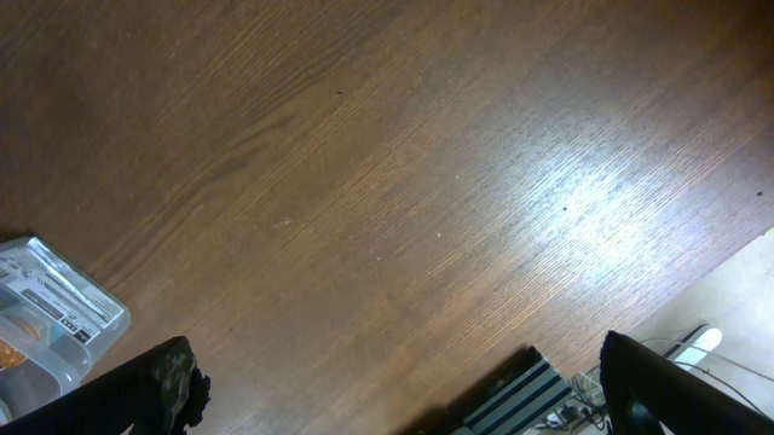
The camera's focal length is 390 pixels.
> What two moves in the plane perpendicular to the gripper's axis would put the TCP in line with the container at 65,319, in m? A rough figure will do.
Left: 0.24 metres, then down: 0.12 metres
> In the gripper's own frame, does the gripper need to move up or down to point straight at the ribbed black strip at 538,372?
Down
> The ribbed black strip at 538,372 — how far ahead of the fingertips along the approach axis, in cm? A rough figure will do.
22 centimetres
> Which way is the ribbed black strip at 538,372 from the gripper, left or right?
Right
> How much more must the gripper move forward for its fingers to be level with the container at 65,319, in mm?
160 millimetres
